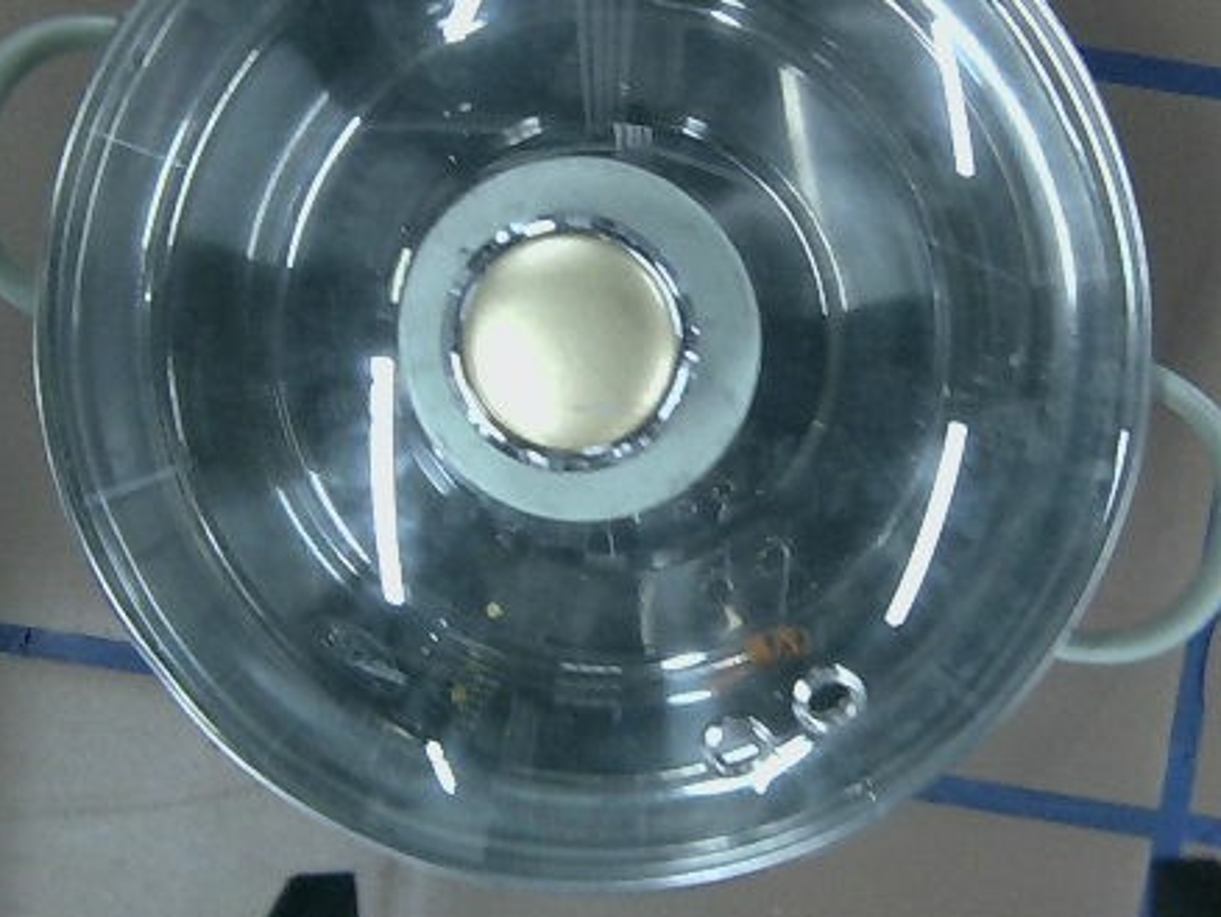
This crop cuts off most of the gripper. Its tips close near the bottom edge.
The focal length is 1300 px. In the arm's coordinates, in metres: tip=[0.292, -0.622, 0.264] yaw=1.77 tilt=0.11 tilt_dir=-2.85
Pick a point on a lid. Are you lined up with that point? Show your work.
Lid: pixel (592, 324)
Where the gripper would land: (699, 597)
Offset right in the image ≈ -0.022 m
Offset up in the image ≈ 0.075 m
Image right, in the arm's axes = (cos(yaw), sin(yaw)) = (cos(1.77), sin(1.77)) = (-0.198, 0.980)
Image up, in the arm's axes = (-sin(yaw), cos(yaw)) = (-0.980, -0.198)
Move = offset right × image right + offset up × image up = -0.022 × (-0.198, 0.980) + 0.075 × (-0.980, -0.198) = (-0.069, -0.036) m
Goal = tip + move = (0.292, -0.622) + (-0.069, -0.036) = (0.223, -0.658) m
Length of the move = √((-0.069)² + (-0.036)²) = 0.078 m
Lined up (within 0.02 m)? 0.078 ≥ 0.02, so no
